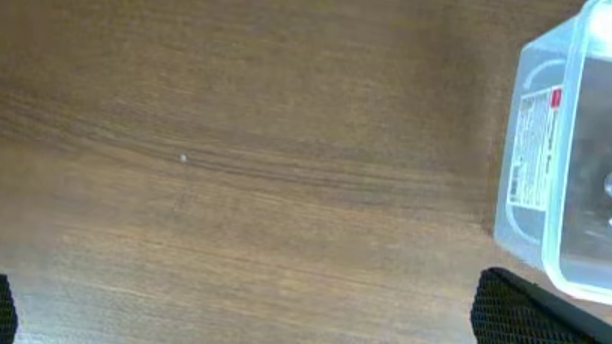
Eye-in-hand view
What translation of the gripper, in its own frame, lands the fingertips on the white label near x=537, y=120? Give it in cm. 19.4 to the right, 6.8 down, 22.2 forward
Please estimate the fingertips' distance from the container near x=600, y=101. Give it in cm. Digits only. 40.3
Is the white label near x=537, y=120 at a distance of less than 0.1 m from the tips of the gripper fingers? no
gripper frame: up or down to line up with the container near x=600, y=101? down
